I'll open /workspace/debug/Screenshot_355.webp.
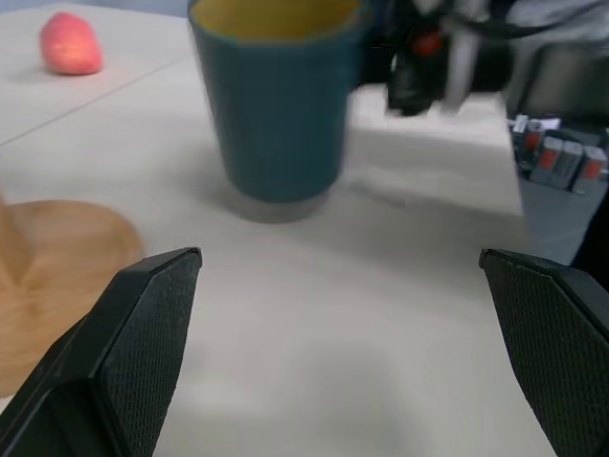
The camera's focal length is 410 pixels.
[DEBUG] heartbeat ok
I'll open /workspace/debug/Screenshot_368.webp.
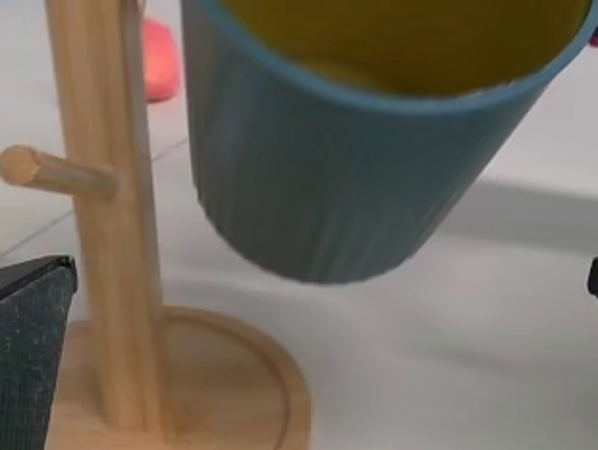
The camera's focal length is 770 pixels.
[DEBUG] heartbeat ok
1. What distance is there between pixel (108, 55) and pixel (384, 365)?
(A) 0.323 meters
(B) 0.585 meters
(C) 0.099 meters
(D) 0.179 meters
(D) 0.179 meters
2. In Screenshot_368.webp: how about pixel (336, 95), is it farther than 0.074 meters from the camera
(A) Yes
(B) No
(A) Yes
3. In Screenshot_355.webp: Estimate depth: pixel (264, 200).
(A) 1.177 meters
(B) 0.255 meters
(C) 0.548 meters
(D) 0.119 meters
(B) 0.255 meters
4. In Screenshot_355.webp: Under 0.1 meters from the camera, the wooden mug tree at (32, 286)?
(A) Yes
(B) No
(B) No
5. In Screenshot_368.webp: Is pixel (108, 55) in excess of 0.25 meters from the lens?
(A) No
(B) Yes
(A) No
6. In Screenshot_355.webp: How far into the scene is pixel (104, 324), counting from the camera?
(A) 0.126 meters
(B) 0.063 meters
(B) 0.063 meters
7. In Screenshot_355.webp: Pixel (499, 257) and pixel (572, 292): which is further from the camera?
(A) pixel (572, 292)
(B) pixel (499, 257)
(B) pixel (499, 257)
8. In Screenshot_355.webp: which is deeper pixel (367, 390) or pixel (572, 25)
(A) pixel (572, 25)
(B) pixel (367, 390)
(A) pixel (572, 25)
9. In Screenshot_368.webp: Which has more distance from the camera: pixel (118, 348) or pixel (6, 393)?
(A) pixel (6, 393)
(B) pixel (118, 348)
(B) pixel (118, 348)
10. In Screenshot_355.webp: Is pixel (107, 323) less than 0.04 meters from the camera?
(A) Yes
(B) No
(B) No
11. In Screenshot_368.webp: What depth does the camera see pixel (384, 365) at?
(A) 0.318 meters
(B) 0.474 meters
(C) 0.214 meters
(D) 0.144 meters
(A) 0.318 meters
